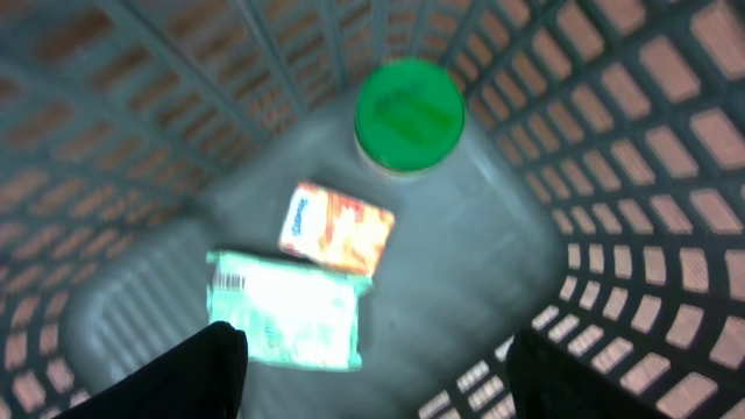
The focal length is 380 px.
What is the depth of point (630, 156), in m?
0.191
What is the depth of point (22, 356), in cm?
24.5
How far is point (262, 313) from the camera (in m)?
0.275
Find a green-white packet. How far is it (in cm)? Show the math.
Position in the image: (283, 300)
Edges: (207, 302), (356, 321)
Size in the image = √((356 - 207)² + (321 - 302)²) = 150 px
Physical size ≈ 11.1 cm
Distance from the camera = focal length · physical size / size in the image = 380 · 11.1 / 150 = 28.1 cm
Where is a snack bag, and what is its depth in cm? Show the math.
Position in the image: (338, 227)
Edges: (287, 213), (383, 246)
Size in the image = √((383 - 287)² + (246 - 213)²) = 102 px
Physical size ≈ 7.3 cm
Distance from the camera = focal length · physical size / size in the image = 380 · 7.3 / 102 = 27.2 cm
